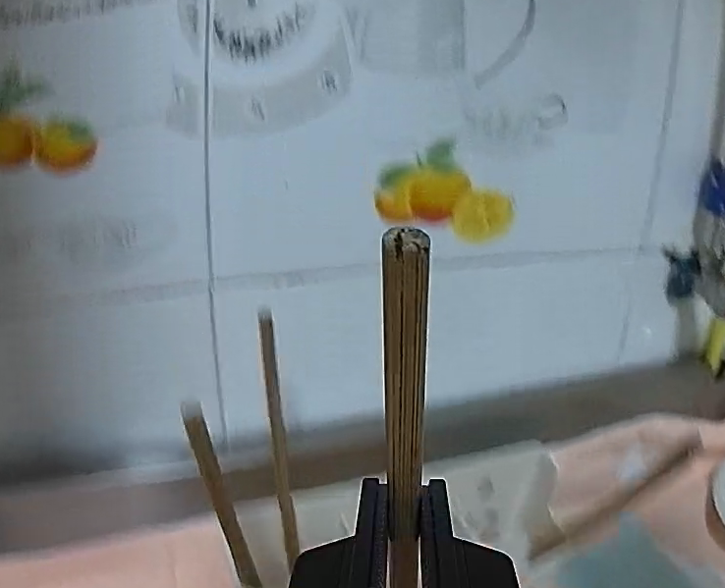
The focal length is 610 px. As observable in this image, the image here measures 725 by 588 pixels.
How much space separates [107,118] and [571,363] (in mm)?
386

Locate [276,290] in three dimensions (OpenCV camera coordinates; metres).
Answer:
(-0.052, -0.003, 0.366)

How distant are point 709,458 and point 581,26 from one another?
1.376 feet

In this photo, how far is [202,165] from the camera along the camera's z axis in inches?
12.66

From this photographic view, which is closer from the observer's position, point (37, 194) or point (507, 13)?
point (37, 194)

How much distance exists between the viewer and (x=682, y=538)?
44.8 centimetres

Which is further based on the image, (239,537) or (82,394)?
(82,394)

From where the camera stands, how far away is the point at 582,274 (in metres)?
0.439

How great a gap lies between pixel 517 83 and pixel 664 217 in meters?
0.183

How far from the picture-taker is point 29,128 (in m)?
0.280

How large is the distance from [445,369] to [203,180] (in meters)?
0.218

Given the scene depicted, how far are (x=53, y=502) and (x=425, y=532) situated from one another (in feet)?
1.073

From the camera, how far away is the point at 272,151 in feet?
1.088

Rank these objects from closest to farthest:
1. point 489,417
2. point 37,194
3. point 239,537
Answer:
point 239,537
point 37,194
point 489,417

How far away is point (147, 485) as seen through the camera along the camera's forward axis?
0.355m

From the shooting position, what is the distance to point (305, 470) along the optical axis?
1.283 ft

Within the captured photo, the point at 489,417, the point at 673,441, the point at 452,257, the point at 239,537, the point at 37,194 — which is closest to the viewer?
the point at 239,537

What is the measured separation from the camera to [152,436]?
1.232 ft

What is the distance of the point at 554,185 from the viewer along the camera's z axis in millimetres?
401

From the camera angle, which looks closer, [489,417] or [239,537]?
[239,537]

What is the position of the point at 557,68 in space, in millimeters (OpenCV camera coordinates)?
(125, -151, 365)

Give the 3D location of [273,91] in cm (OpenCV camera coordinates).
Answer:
(-4.9, -11.1, 31.8)

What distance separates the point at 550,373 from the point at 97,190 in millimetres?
360
